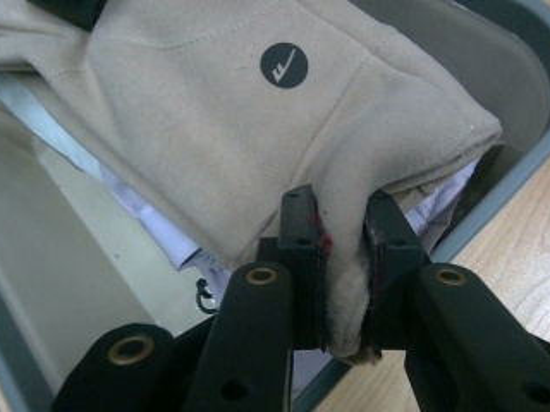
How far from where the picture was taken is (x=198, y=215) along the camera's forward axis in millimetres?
122

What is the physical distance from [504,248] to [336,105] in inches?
4.41

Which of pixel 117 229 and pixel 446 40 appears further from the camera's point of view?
pixel 117 229

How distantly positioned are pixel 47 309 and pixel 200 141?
88 mm

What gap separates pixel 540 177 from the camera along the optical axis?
0.569 ft

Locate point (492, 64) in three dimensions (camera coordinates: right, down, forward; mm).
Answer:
(67, -44, 110)

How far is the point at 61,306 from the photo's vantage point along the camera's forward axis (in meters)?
0.15

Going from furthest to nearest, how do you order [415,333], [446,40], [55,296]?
[55,296]
[446,40]
[415,333]

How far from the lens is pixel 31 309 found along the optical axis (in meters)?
0.14

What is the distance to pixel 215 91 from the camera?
13.7cm

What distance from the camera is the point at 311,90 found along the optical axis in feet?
0.42

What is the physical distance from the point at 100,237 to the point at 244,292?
0.19 meters

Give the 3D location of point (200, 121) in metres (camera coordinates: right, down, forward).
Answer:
(-0.026, -0.030, 0.135)

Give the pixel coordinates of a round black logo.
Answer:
[282, 66]

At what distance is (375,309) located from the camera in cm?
7.6

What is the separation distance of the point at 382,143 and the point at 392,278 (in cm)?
4.1

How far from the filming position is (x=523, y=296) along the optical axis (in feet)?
0.52
